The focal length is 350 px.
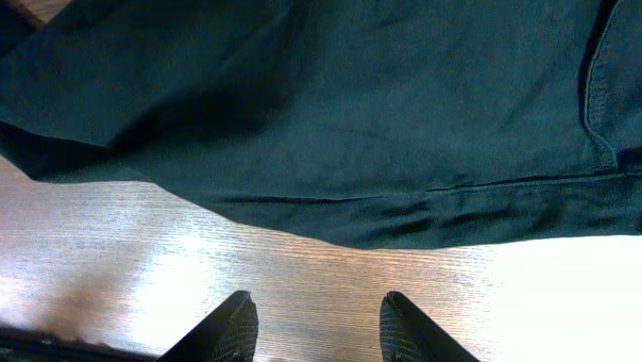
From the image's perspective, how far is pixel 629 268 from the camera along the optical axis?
0.207 meters

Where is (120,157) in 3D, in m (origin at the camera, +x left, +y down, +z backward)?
(0.145, -0.017, -0.247)

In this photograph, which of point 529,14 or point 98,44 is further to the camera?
point 98,44

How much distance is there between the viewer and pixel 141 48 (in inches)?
9.00

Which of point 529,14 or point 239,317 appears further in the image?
point 529,14

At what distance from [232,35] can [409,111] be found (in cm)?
11.6

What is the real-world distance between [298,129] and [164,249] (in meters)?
0.190

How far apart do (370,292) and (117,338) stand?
30.2cm

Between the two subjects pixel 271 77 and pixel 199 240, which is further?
pixel 199 240

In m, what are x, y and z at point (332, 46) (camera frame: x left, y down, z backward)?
(-0.006, -0.075, -0.192)

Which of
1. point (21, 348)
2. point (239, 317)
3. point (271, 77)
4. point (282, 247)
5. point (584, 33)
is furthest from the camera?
point (21, 348)

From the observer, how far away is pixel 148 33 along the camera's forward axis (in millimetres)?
225

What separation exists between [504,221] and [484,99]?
0.072 metres

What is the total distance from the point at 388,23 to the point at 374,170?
0.082 metres

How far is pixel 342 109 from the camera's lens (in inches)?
7.92

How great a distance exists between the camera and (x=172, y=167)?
23.4 cm

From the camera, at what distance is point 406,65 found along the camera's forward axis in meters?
0.185

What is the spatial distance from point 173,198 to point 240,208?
0.080m

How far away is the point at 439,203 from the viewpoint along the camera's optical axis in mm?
209

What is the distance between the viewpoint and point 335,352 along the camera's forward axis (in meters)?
0.294

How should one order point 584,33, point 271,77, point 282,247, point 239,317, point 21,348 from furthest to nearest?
point 21,348, point 282,247, point 271,77, point 584,33, point 239,317

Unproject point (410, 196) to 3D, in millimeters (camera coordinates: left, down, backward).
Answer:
(-55, 9, -212)

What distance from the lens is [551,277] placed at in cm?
22.2
